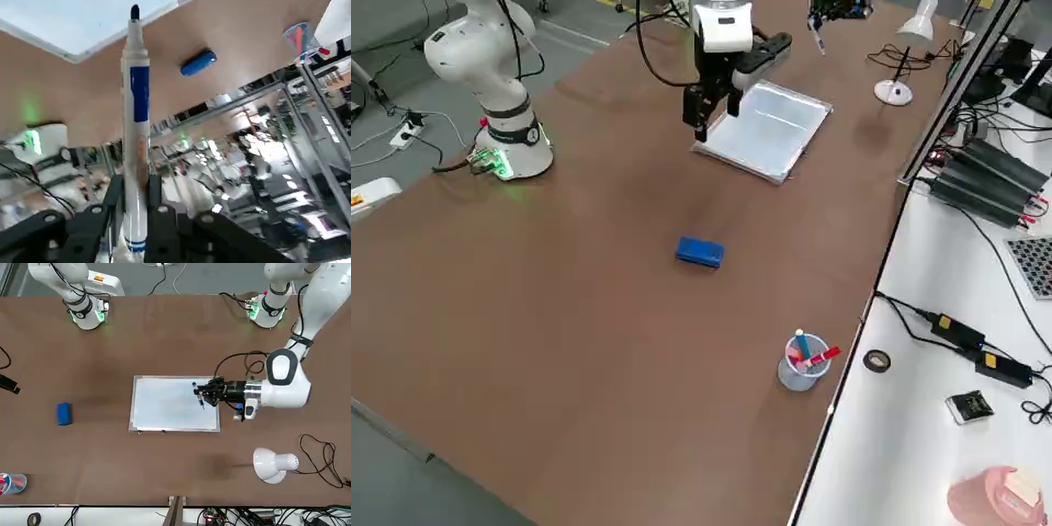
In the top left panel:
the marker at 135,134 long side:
128 mm
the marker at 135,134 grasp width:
13 mm
